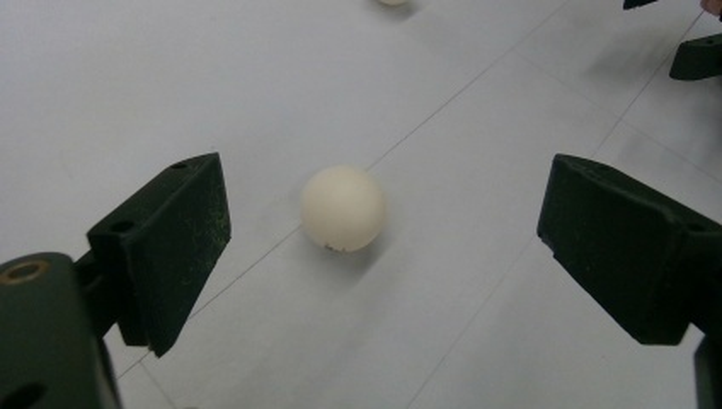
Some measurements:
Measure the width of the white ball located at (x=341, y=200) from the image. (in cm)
Roughly 3.7 cm
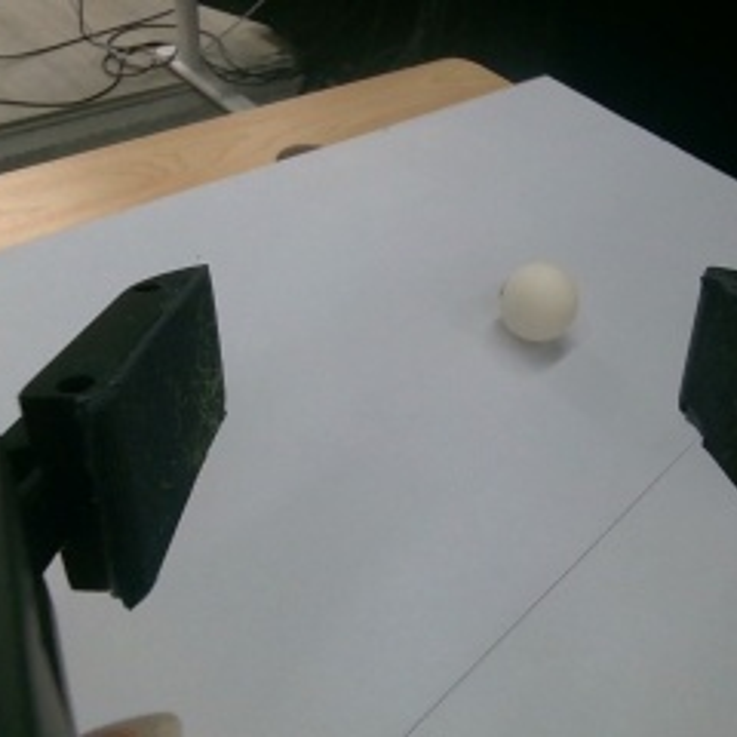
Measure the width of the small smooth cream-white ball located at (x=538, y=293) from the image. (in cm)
Roughly 3.6 cm
